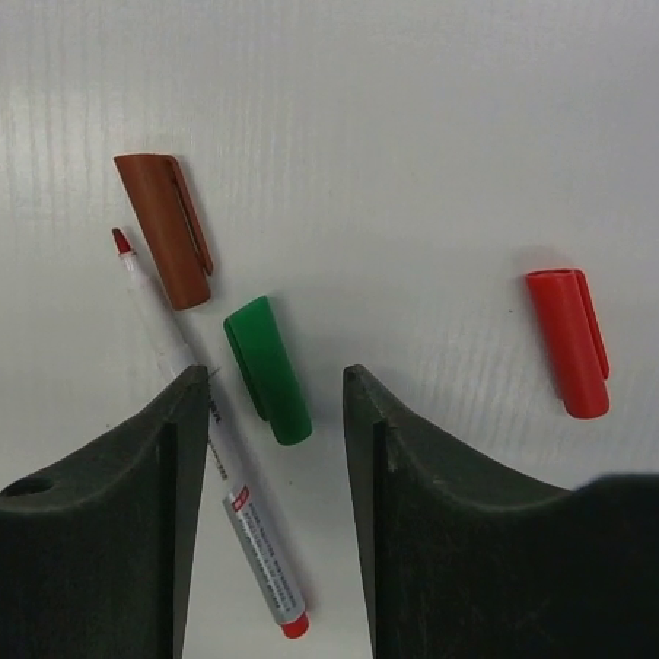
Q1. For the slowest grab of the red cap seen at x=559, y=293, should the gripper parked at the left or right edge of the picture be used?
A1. left

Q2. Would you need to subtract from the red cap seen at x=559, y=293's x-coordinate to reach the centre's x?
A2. yes

